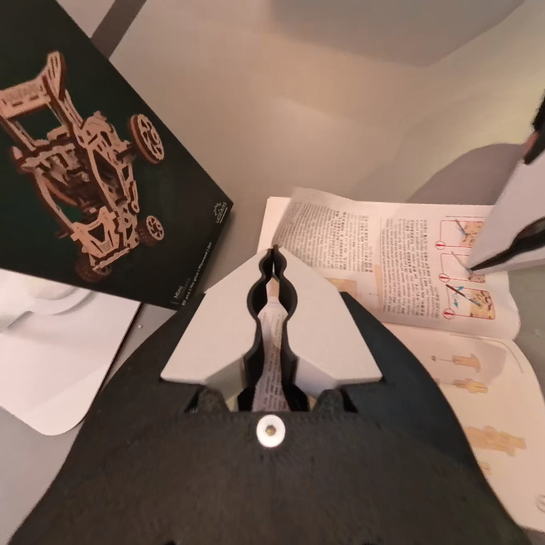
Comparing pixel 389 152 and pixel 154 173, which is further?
pixel 389 152

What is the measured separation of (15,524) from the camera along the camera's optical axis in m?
0.156

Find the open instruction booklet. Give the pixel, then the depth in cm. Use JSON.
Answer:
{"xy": [383, 250], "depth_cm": 16.3}

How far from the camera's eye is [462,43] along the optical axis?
0.634 feet

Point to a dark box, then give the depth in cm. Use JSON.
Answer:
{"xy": [97, 165], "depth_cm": 9.9}

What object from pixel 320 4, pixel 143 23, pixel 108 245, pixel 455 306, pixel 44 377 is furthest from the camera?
pixel 143 23

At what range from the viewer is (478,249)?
5.44 inches

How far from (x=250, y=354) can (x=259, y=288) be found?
0.036 meters

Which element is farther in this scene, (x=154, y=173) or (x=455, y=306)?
(x=455, y=306)

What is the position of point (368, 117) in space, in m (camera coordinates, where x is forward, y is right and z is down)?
(0.191, 0.080, -0.130)

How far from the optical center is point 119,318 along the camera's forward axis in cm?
17.8

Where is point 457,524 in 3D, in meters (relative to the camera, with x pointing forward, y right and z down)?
(0.038, 0.031, 0.042)

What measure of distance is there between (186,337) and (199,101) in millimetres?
245

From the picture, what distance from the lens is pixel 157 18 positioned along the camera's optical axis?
265mm

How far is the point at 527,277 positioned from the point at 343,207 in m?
0.124

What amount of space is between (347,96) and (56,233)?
0.232 m

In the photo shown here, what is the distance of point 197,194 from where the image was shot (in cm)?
14.9

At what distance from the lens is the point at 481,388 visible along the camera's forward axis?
134mm

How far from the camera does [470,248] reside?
15.4cm
